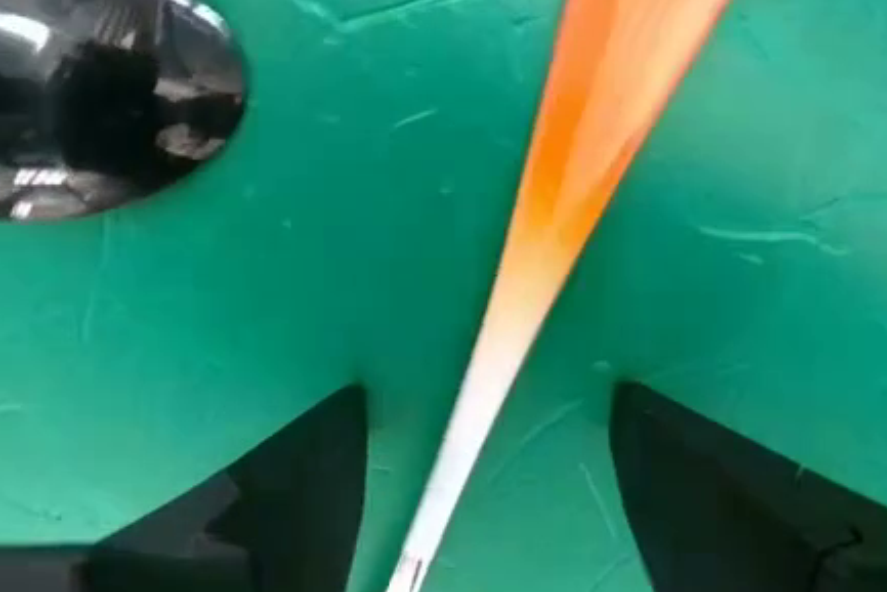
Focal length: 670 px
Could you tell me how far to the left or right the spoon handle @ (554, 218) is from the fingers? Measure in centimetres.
right: 0.8 cm
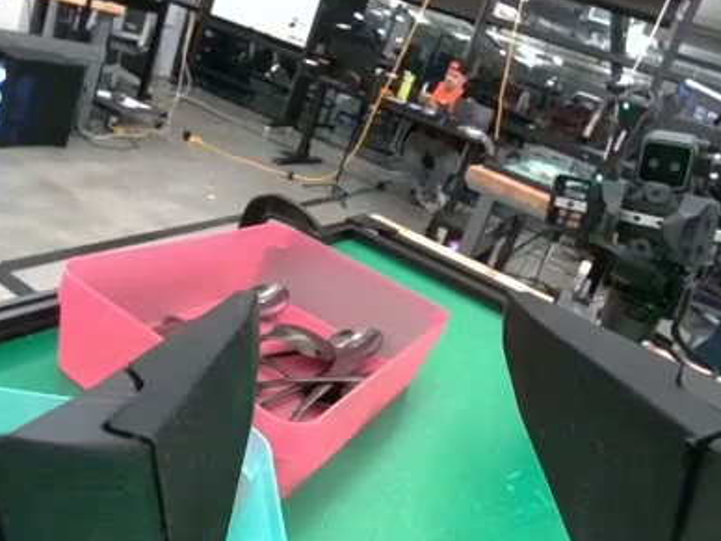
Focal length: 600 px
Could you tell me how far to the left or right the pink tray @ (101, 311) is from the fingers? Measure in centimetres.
left: 13.8 cm
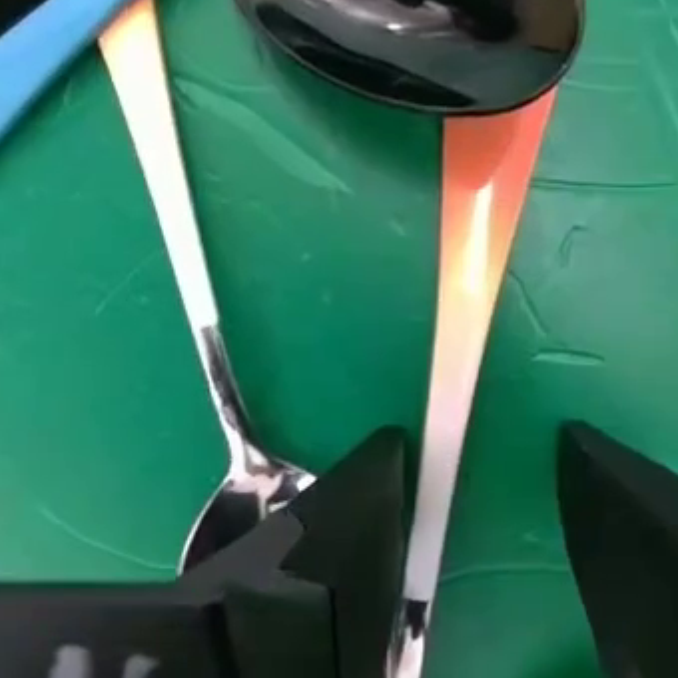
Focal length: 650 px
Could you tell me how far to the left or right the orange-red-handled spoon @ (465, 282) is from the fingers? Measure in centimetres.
left: 0.3 cm
